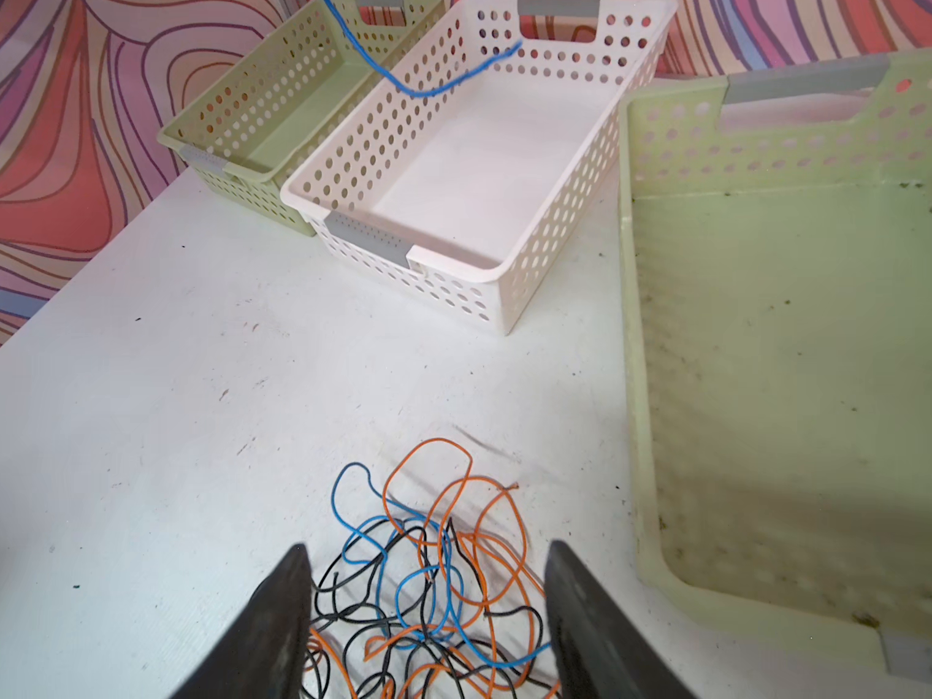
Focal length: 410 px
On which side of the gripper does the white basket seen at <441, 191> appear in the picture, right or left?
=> right
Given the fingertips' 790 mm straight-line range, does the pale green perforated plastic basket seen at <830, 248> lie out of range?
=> no
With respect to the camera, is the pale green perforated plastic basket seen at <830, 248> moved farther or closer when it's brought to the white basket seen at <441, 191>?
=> farther
